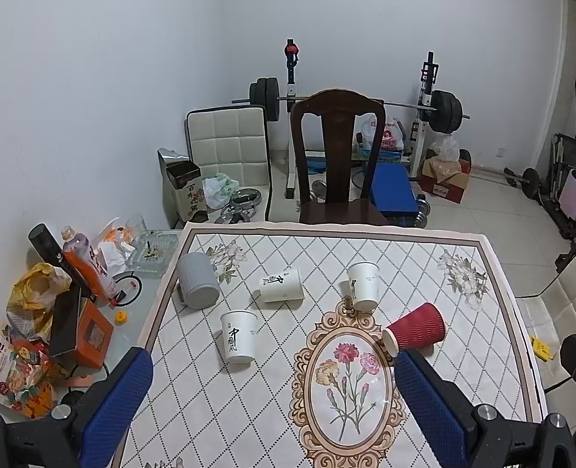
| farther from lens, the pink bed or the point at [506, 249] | not in frame |
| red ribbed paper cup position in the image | [415, 327] |
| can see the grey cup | 1 |
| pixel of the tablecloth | [487, 365] |
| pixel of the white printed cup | [280, 284] |
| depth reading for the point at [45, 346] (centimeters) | 44.8 |
